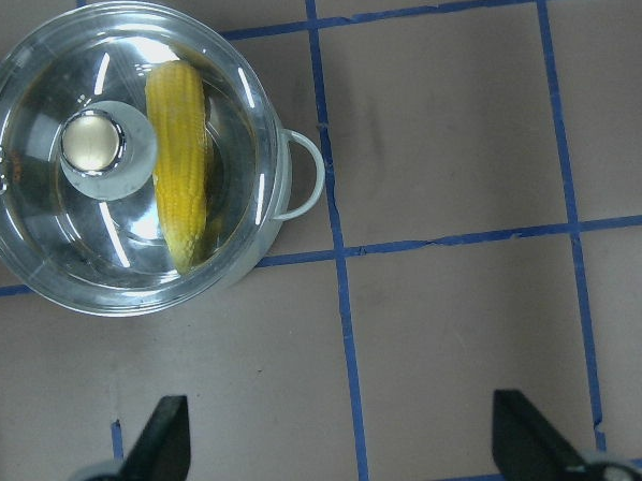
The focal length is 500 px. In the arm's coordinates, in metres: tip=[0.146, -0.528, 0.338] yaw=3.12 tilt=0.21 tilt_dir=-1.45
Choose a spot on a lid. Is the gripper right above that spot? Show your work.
Lid: pixel (70, 136)
Going straight down, the gripper lands at: (327, 316)
Error right in the picture: about -0.163 m
Error up in the picture: about 0.133 m
Picture right, in the arm's axes = (cos(yaw), sin(yaw)) = (cos(3.12), sin(3.12)) = (-1.000, 0.022)
Picture up, in the arm's axes = (-sin(yaw), cos(yaw)) = (-0.022, -1.000)
Move = error right * picture right + error up * picture up = -0.163 * (-1.000, 0.022) + 0.133 * (-0.022, -1.000) = (0.160, -0.137) m
New position = tip + move = (0.146, -0.528) + (0.160, -0.137) = (0.306, -0.665) m
Distance to move = sqrt(0.160^2 + (-0.137)^2) = 0.211 m
Lined up (within 0.02 m)? 0.211 >= 0.02, so no
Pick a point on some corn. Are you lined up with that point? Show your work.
Corn: pixel (175, 105)
Going straight down, the gripper lands at: (327, 316)
Error right in the picture: about -0.122 m
Error up in the picture: about 0.183 m
Picture right, in the arm's axes = (cos(yaw), sin(yaw)) = (cos(3.12), sin(3.12)) = (-1.000, 0.022)
Picture up, in the arm's axes = (-sin(yaw), cos(yaw)) = (-0.022, -1.000)
Move = error right * picture right + error up * picture up = -0.122 * (-1.000, 0.022) + 0.183 * (-0.022, -1.000) = (0.118, -0.186) m
New position = tip + move = (0.146, -0.528) + (0.118, -0.186) = (0.264, -0.714) m
Distance to move = sqrt(0.118^2 + (-0.186)^2) = 0.220 m
Lined up (within 0.02 m)? 0.220 >= 0.02, so no
